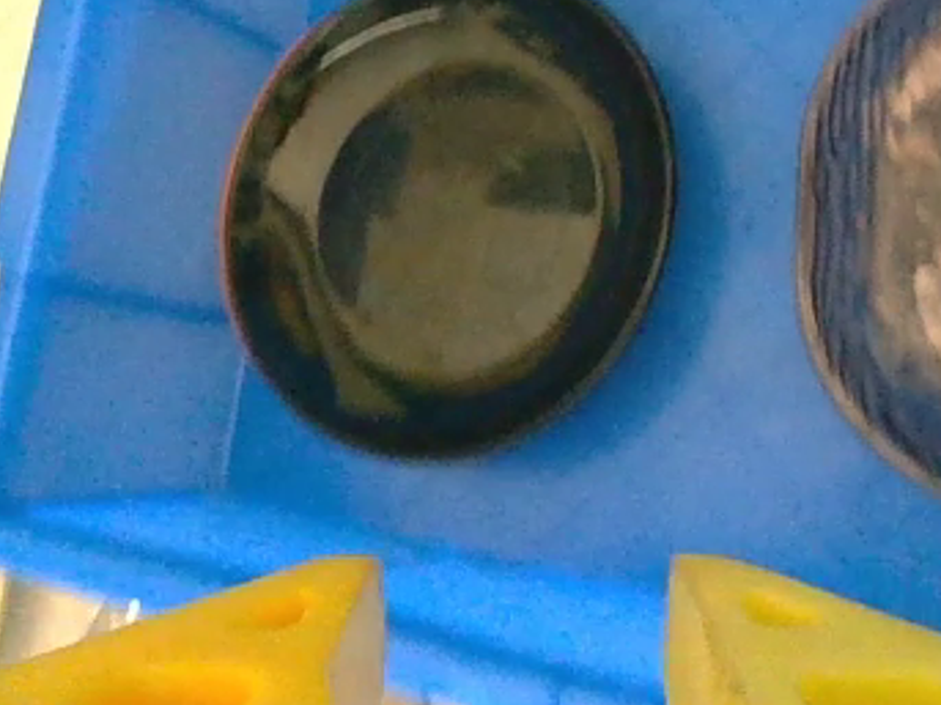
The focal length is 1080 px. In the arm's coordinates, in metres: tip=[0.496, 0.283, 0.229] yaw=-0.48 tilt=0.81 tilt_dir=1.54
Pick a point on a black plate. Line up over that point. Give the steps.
Black plate: pixel (451, 190)
Spot straight below the gripper: (854, 534)
Error right in the image ≈ -0.109 m
Error up in the image ≈ 0.098 m
Image right, in the arm's axes = (cos(yaw), sin(yaw)) = (cos(-0.48), sin(-0.48)) = (0.887, -0.462)
Image up, in the arm's axes = (-sin(yaw), cos(yaw)) = (0.462, 0.887)
Move = error right * image right + error up * image up = -0.109 * (0.887, -0.462) + 0.098 * (0.462, 0.887) = (-0.051, 0.137) m
New position = tip + move = (0.496, 0.283) + (-0.051, 0.137) = (0.445, 0.420) m
Length of the move = sqrt((-0.051)^2 + 0.137^2) = 0.146 m
Already lined up (within 0.02 m)? 0.146 >= 0.02, so no
